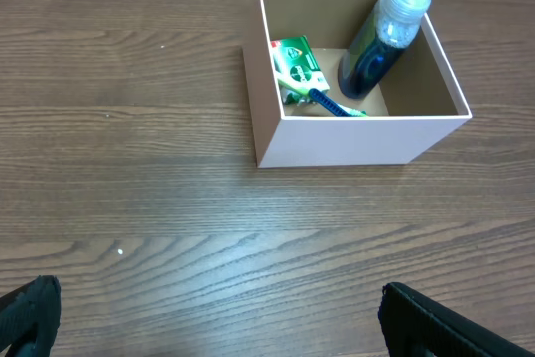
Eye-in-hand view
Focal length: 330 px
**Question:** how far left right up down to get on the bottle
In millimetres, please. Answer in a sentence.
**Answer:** To point right at the bottle, I need to shift 173 mm right and 63 mm up.

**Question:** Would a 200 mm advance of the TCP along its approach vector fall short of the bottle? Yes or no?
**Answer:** yes

